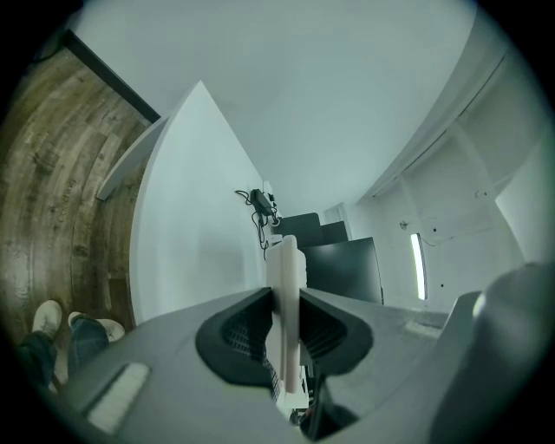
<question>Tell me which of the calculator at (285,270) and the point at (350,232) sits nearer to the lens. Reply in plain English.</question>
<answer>When the calculator at (285,270) and the point at (350,232) are compared by distance to the camera, the closer is the calculator at (285,270).</answer>
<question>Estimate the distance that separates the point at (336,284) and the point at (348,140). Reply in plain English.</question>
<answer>The point at (336,284) and the point at (348,140) are 129.4 cm apart.</answer>
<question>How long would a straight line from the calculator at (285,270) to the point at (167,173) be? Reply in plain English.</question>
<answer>The distance from the calculator at (285,270) to the point at (167,173) is 18.0 cm.</answer>
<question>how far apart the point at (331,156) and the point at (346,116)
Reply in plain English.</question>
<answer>In the real scene, the point at (331,156) and the point at (346,116) are separated by 47.8 cm, point to point.</answer>
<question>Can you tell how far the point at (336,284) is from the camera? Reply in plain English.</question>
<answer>The depth of the point at (336,284) is 39.5 cm.</answer>
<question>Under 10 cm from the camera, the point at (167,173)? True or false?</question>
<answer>False</answer>
